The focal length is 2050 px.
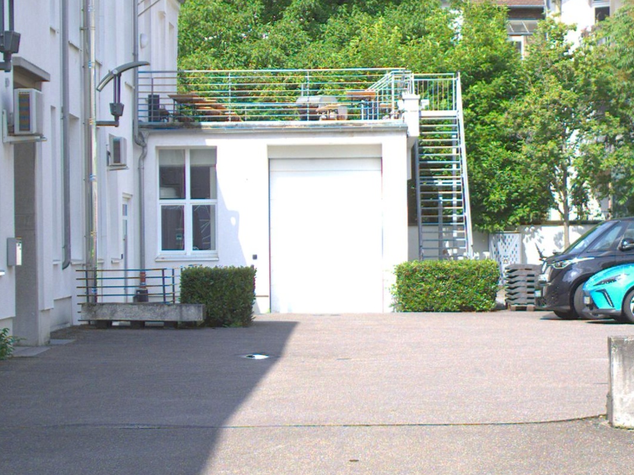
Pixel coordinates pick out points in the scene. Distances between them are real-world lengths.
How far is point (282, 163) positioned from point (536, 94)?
43.8ft

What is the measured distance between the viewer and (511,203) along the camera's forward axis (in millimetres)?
54330

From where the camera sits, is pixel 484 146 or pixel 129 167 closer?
pixel 129 167

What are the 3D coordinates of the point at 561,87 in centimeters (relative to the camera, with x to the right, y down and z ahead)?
(661, -405, 5569)

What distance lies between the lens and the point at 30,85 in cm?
2468

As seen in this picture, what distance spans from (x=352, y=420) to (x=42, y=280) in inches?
490

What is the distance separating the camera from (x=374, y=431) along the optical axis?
14826 mm

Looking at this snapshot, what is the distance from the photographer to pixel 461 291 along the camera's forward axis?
4198cm

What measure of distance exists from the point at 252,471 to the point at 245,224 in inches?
1232

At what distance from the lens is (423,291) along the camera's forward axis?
42.1m

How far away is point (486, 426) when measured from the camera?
14.9 m

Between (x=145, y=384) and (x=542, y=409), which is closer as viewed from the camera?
(x=542, y=409)

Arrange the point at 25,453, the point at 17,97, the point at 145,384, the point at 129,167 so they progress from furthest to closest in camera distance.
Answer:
1. the point at 129,167
2. the point at 17,97
3. the point at 145,384
4. the point at 25,453

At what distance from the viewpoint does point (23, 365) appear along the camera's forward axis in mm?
22416

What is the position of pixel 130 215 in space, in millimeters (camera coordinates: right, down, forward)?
(-3719, -437, 40853)

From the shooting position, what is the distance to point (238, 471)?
12.9 meters

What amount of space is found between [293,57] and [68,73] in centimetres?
4291

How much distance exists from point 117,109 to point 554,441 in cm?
2449

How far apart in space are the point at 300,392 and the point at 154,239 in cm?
2543

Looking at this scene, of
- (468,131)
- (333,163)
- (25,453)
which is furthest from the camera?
(468,131)

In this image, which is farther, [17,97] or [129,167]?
[129,167]

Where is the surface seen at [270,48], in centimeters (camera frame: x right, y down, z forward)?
(-161, -644, 7048)

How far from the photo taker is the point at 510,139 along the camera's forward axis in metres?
54.5
